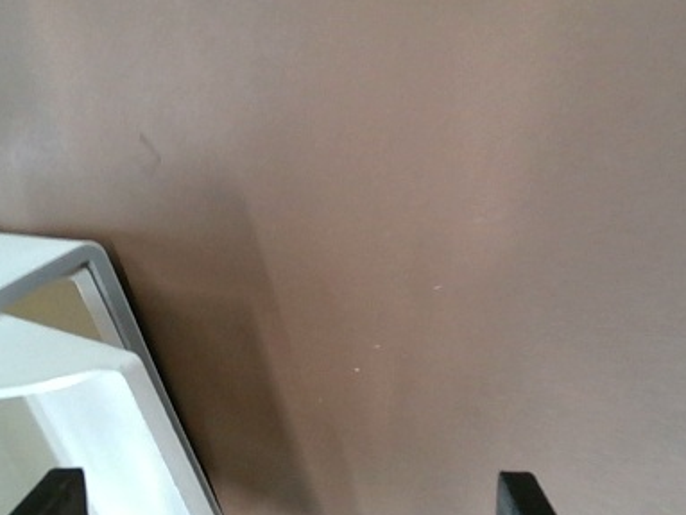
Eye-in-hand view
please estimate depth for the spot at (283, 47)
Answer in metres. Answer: Approximately 0.297 m.
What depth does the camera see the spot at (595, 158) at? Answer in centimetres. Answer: Looks like 22.9 cm.
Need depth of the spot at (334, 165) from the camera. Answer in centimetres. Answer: Estimated at 30.9 cm.
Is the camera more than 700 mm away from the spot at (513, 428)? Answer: no
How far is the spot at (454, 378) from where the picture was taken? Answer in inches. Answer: Estimated at 12.6 in.
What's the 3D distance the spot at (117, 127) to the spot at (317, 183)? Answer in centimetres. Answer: Just about 16.1 cm.
